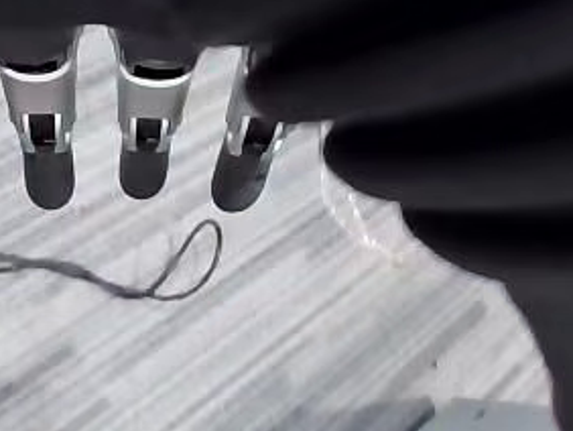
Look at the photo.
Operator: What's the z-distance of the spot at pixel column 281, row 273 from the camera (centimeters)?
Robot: 74.7 centimeters
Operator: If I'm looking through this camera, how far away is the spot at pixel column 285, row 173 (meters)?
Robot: 0.765 meters
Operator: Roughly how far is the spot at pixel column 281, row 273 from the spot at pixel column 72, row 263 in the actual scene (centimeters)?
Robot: 25.7 centimeters
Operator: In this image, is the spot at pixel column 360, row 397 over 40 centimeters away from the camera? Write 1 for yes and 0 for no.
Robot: 1
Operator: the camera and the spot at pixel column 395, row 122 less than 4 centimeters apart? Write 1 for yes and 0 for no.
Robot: 0
